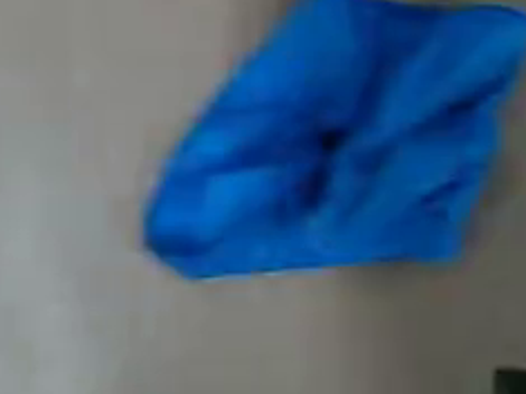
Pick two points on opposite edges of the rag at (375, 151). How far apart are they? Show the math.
Actual span ~ 14.4 cm
Edges: (213, 97), (483, 187)
Apparent span = sqrt((483 - 213)**2 + (187 - 97)**2) = 285 px
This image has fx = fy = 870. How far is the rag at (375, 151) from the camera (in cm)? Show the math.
Distance = focal length * actual span / apparent span = 870 * 14.4 / 285 = 44.0 cm
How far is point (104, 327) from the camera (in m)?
0.452
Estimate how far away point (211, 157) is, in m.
0.437
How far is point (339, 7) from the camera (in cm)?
42.3
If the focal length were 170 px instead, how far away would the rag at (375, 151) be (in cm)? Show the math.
Distance = focal length * actual span / apparent span = 170 * 14.4 / 285 = 8.6 cm
